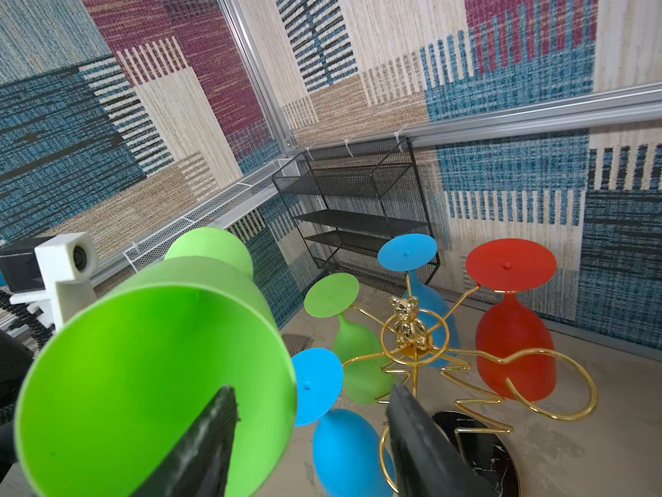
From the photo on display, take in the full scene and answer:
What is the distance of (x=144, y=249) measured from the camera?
1.906 ft

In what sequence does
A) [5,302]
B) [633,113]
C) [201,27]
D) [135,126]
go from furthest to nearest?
1. [201,27]
2. [135,126]
3. [633,113]
4. [5,302]

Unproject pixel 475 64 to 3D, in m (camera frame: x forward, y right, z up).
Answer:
(0.429, 0.213, 0.256)

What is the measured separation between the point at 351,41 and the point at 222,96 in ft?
1.142

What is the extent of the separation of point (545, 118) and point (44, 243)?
541 millimetres

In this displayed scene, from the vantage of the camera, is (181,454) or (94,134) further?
(94,134)

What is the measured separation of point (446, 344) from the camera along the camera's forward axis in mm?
267

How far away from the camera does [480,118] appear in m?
0.428

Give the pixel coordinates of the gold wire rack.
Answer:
[414,344]

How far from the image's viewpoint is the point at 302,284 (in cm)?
94.8

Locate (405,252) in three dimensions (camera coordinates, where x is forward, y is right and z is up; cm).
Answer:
(37.7, 9.7, -0.5)

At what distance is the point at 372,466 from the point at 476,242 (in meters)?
0.472

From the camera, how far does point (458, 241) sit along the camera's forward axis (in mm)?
640

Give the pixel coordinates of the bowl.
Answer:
(143,387)

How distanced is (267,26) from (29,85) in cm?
46.9

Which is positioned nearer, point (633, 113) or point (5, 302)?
point (5, 302)

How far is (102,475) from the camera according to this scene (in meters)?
0.095

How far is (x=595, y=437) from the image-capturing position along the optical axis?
0.418 m

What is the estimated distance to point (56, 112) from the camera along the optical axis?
18.75 inches
